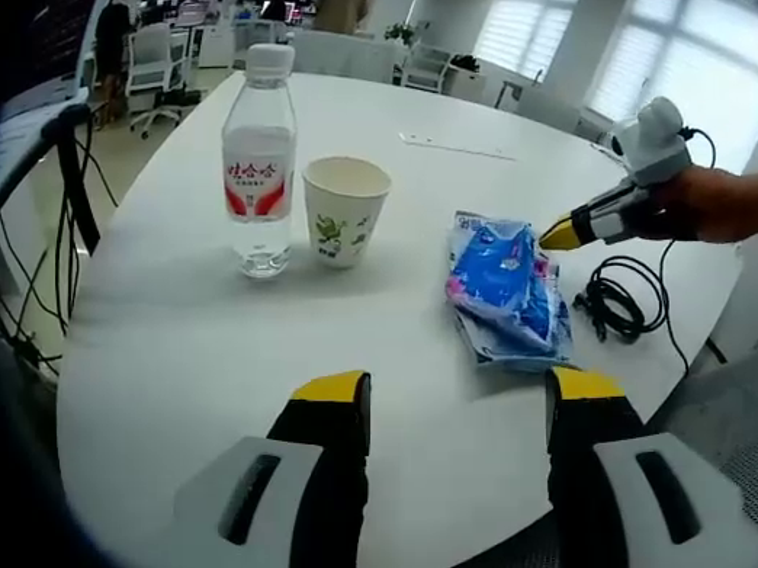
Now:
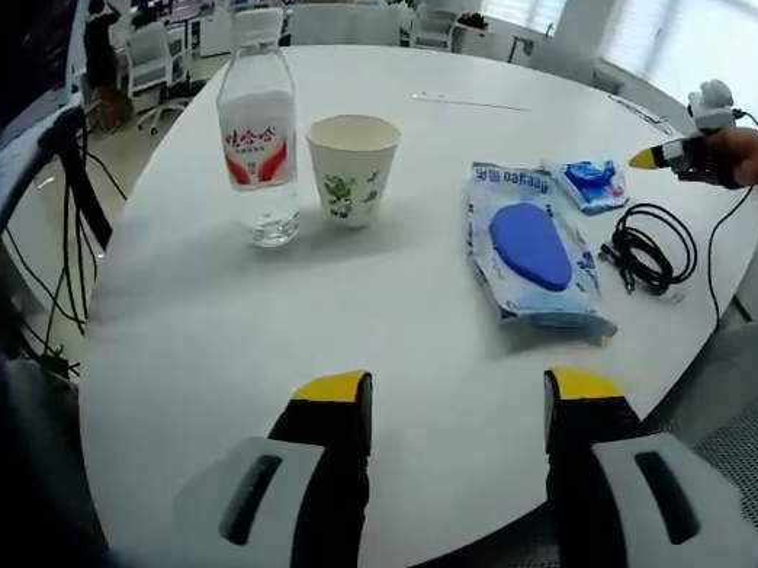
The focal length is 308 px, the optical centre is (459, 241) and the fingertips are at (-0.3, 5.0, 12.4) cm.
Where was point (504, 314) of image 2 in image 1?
[480, 359]
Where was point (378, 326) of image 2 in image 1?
[361, 362]
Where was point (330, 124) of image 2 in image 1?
[326, 165]
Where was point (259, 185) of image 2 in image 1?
[254, 217]
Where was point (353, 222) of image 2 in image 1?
[340, 262]
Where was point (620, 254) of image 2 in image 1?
[593, 305]
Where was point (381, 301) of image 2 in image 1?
[364, 339]
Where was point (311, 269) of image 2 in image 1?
[298, 302]
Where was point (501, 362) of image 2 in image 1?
[479, 402]
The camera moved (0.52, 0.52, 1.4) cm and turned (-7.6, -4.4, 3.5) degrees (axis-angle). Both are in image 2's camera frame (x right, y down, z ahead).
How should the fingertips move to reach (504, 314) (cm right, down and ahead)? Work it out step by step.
In image 1: (480, 359)
Lens distortion: small
Without the rotation = (480, 359) rotated by (7.6, 4.4, -3.5) degrees = (508, 313)
Shift in x = 508 - 504 = 4 px, too small to triangulate
Depth by eye ≈ 20.9 cm
Right of the camera ≈ 3.2 cm
Down from the camera ≈ 5.1 cm
From the fingertips = (right, down, depth) - fingertips = (3.2, 5.1, 20.9) - (-0.3, 5.0, 12.4) = (3.5, 0.1, 8.5) cm
Between the fingers? no
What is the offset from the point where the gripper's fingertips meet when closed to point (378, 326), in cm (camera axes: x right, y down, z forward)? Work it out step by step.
In image 1: (361, 362)
Lens distortion: too large to triangulate
Depth by eye ≈ 19.5 cm
Right of the camera ≈ -5.4 cm
Down from the camera ≈ 5.7 cm
From the fingertips = (right, down, depth) - fingertips = (-5.4, 5.7, 19.5) - (-0.3, 5.0, 12.4) = (-5.1, 0.7, 7.1) cm
Between the fingers? no
